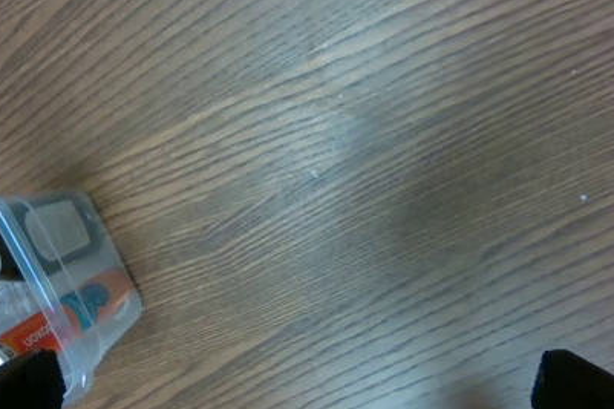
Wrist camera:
Question: Would a move to the left bring the gripper in line with the container seen at x=45, y=229? Answer in JSON.
Answer: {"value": true}

Question: Tell me how much farther the gripper must advance to line up with the container seen at x=45, y=229. Answer in centimeters. Answer in JSON.
Answer: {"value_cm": 21.1}

